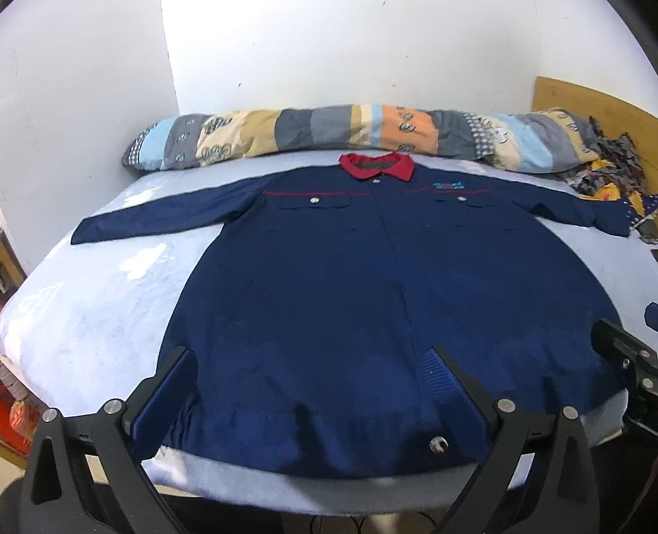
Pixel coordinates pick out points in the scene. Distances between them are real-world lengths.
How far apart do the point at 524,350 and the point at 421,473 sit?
146mm

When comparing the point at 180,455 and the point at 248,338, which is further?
the point at 248,338

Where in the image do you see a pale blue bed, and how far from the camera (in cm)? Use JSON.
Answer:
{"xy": [97, 300], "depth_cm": 28.4}

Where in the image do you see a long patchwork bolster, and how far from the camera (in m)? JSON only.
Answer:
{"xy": [367, 130], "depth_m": 0.679}

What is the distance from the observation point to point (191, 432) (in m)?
0.162

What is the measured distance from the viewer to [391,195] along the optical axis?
17.85 inches

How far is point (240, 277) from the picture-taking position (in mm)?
288

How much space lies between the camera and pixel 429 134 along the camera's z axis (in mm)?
655

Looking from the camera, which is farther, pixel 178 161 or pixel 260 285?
pixel 178 161

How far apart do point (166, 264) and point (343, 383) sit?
307mm

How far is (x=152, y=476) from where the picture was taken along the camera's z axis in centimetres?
13.2

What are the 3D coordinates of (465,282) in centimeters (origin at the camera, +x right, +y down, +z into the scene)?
(15.0, 1.7, 26.8)

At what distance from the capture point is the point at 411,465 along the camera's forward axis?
0.149 metres

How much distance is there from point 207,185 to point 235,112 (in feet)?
1.136

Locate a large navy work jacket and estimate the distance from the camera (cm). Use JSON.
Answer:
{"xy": [367, 282], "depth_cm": 28.2}

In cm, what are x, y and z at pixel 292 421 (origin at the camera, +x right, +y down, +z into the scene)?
(-2.6, 11.4, 17.5)

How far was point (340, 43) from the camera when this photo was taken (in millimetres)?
881

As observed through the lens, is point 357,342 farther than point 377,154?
No

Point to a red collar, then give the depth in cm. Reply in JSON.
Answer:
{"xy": [377, 165], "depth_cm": 58.8}

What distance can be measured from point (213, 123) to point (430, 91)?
961mm

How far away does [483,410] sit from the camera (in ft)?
0.207
